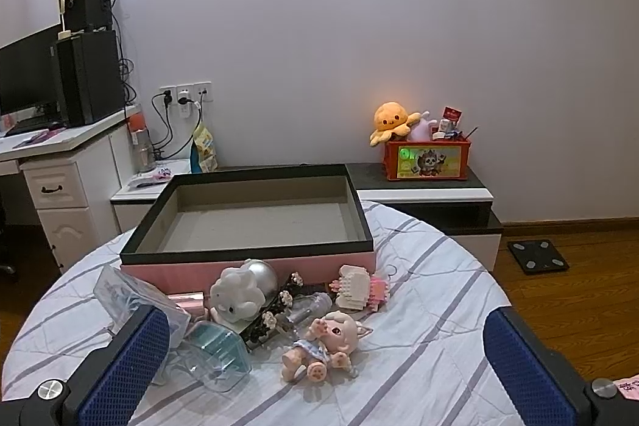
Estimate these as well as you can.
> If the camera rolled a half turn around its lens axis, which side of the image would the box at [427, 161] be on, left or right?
left
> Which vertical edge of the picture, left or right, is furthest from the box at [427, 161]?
left
